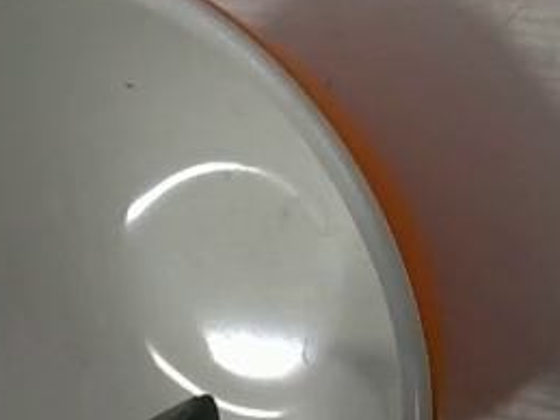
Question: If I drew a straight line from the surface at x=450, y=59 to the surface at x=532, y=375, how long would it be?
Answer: Between the surface at x=450, y=59 and the surface at x=532, y=375, the distance is 5.8 cm.

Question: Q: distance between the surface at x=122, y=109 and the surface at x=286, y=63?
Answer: A string stretched from the surface at x=122, y=109 to the surface at x=286, y=63 would measure 3.0 cm.

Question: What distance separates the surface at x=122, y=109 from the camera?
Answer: The range from the camera to the surface at x=122, y=109 is 15.8 cm.

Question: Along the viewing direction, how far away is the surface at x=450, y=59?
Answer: The surface at x=450, y=59 appears at a camera distance of 14.7 cm.

